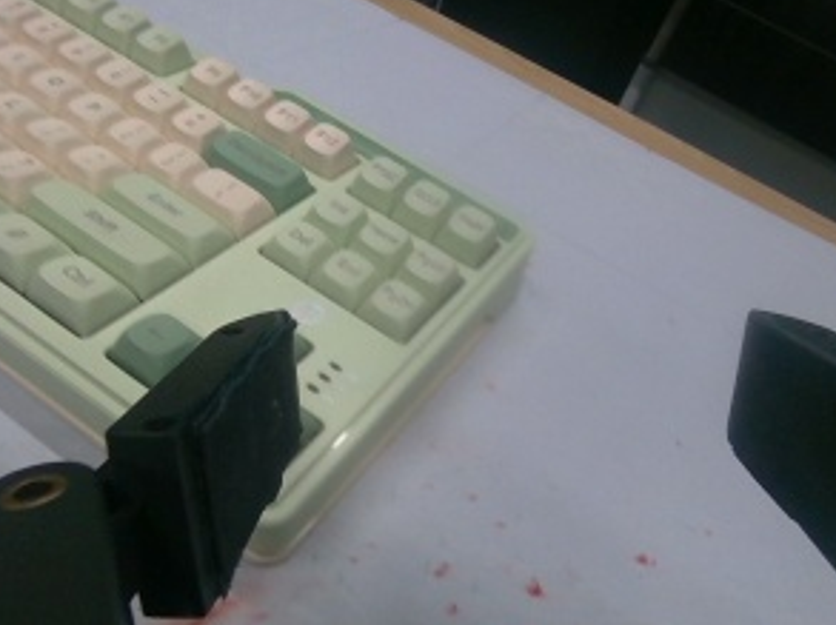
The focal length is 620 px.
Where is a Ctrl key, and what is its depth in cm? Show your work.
Location: (75, 292)
Endpoints: (40, 265), (111, 318)
Span in the image = √((111 - 40)² + (318 - 265)²) = 89 px
Actual span ≈ 2.3 cm
Distance = focal length · actual span / span in the image = 620 · 2.3 / 89 = 16.0 cm
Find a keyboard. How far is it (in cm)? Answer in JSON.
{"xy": [121, 198], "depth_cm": 18.9}
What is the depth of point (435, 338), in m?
0.193
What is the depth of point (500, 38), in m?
1.736
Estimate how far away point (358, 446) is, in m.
0.167
